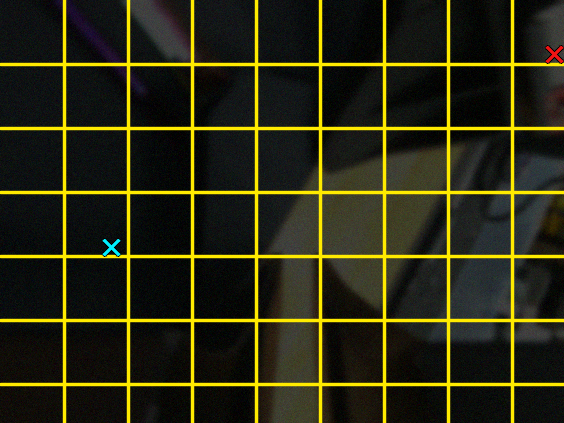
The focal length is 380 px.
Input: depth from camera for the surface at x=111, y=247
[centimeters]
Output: Approximately 12.2 centimeters
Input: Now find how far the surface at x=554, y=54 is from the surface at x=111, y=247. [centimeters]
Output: Approximately 14.4 centimeters
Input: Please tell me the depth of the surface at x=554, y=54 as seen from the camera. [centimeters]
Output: Approximately 10.5 centimeters
